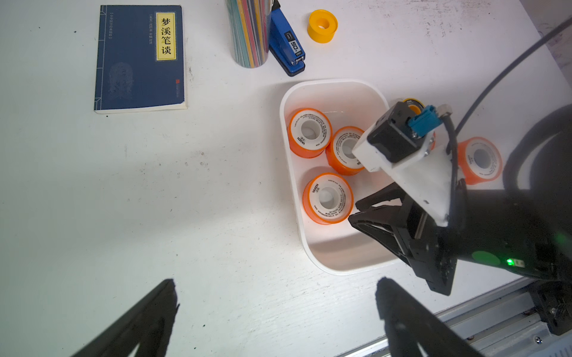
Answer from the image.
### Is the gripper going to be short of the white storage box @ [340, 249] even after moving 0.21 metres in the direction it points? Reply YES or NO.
NO

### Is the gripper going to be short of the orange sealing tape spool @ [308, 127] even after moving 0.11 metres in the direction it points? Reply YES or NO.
YES

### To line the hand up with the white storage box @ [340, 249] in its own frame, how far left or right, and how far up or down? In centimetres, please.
Right: 8.6 centimetres, down: 13.9 centimetres

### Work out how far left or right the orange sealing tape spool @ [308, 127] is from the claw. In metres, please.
Right: 0.041 metres

